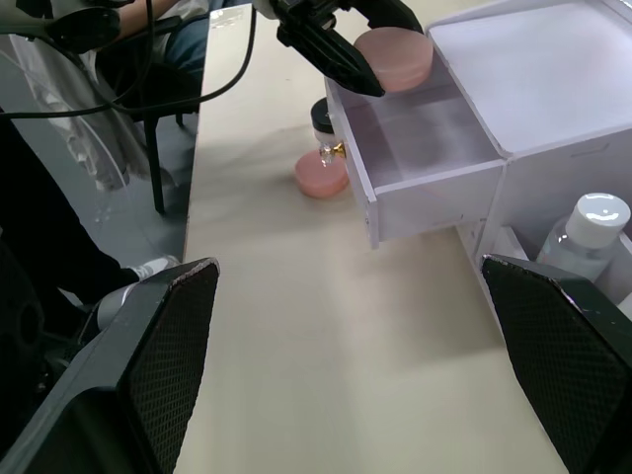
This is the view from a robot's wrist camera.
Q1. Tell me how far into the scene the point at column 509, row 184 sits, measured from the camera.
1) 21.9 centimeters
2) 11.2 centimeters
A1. 1)

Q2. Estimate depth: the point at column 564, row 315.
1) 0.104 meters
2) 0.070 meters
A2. 2)

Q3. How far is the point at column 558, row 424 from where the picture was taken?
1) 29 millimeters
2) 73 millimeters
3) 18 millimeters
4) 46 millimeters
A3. 2)

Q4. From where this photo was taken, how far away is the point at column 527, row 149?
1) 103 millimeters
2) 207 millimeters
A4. 2)

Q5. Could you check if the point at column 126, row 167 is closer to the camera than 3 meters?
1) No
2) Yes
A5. 2)

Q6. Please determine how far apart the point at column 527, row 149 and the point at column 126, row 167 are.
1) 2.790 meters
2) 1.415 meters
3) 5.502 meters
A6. 2)

